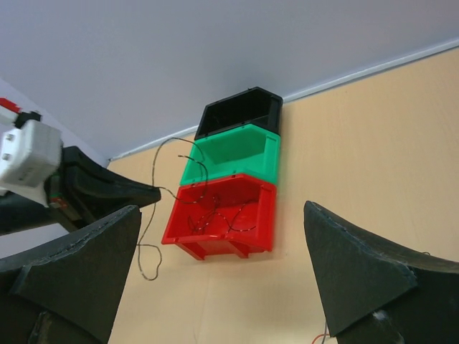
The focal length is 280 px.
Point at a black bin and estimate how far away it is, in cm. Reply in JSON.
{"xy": [257, 107], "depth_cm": 64.7}
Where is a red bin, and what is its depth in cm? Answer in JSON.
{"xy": [228, 218], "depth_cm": 53.2}
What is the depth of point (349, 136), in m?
0.510
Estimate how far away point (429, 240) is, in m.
0.350
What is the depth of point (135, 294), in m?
0.542
